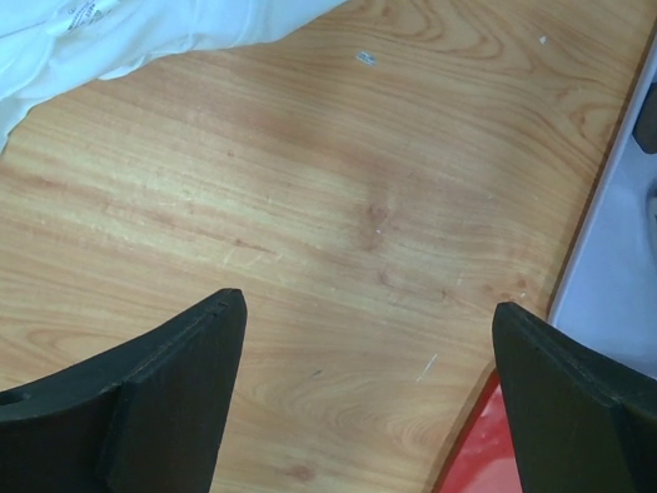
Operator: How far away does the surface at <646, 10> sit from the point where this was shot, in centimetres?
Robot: 24 cm
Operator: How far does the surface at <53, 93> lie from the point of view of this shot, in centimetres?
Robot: 22 cm
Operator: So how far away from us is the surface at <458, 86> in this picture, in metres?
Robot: 0.25 m
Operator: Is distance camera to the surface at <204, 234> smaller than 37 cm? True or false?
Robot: true
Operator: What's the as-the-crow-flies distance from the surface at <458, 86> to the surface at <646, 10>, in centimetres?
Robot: 9 cm
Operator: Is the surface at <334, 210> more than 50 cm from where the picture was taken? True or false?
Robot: false
